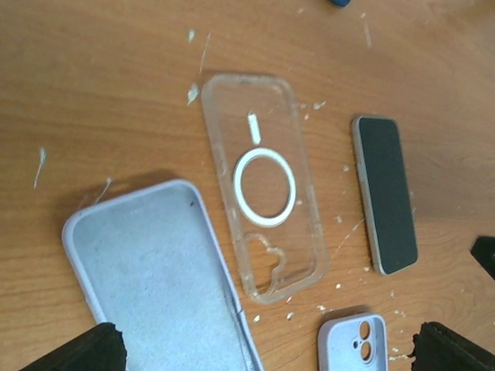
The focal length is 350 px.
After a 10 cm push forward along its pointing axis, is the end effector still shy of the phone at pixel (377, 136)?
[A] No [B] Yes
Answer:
B
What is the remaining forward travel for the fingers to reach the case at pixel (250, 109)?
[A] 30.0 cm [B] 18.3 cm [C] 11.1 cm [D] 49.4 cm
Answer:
B
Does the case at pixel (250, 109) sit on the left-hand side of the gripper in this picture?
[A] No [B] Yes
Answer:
B
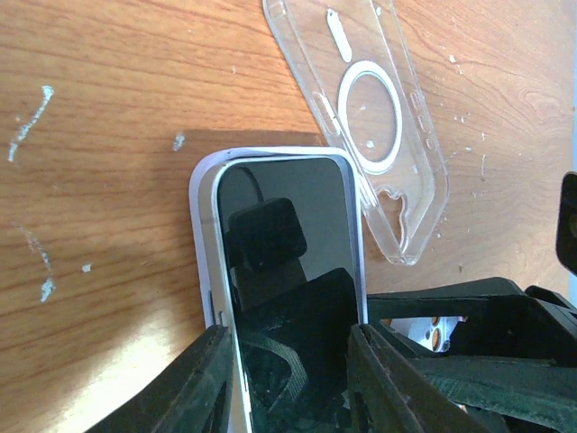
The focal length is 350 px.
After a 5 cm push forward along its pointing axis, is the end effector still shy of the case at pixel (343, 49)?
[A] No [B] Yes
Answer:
B
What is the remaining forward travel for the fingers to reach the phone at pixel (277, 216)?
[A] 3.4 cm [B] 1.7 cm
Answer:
A
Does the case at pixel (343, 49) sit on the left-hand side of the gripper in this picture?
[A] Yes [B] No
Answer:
B
